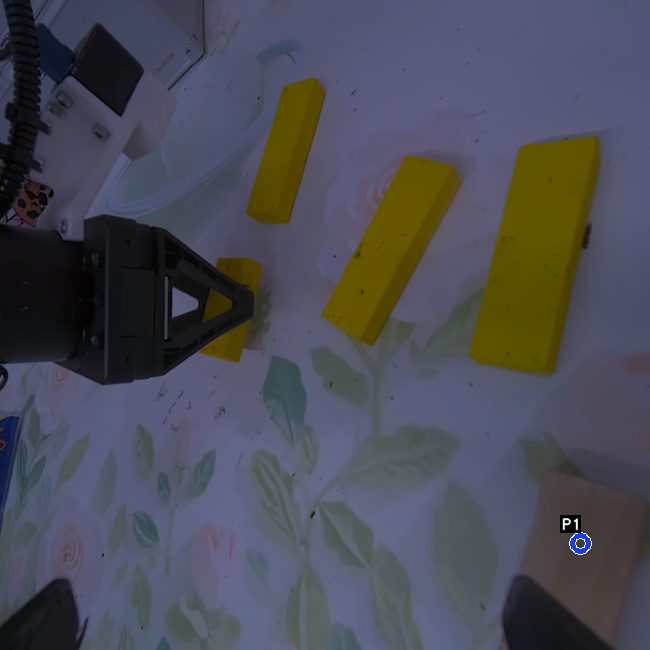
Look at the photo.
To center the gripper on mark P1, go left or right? right
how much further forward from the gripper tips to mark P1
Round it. 4 cm
